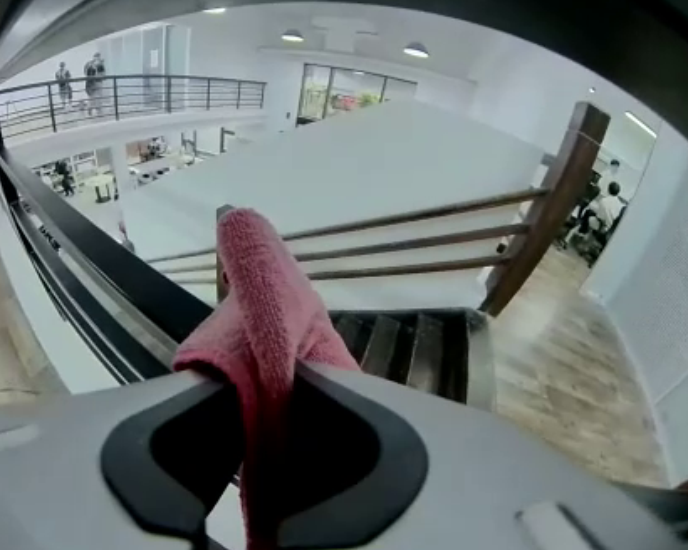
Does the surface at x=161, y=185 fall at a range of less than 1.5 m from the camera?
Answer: No
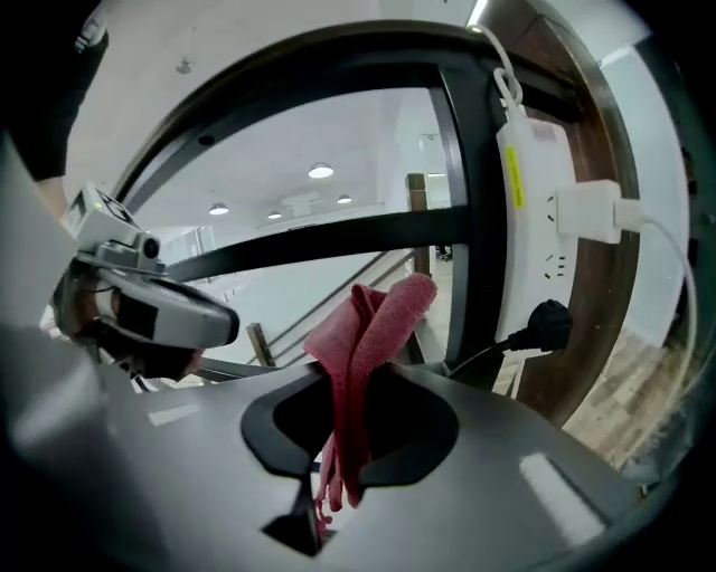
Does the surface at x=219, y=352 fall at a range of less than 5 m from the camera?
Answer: Yes
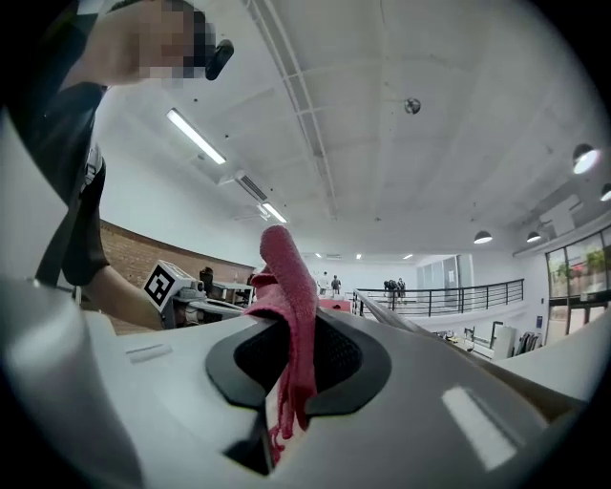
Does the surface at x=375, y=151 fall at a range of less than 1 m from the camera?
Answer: No
